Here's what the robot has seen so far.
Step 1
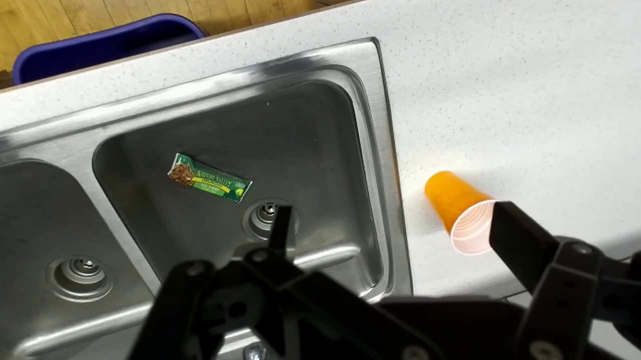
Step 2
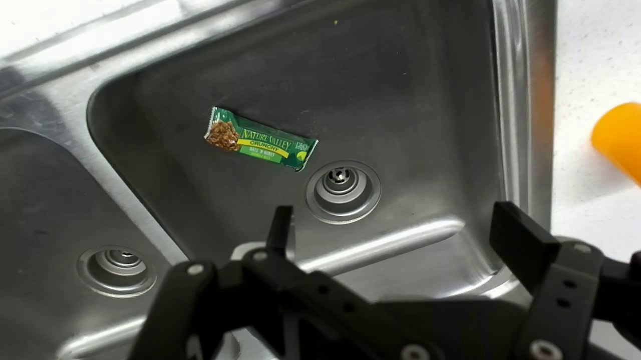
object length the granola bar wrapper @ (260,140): 130mm.
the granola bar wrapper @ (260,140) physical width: 43mm.
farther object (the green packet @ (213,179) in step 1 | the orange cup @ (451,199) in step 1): The green packet.
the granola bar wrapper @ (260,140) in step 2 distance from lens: 453mm.
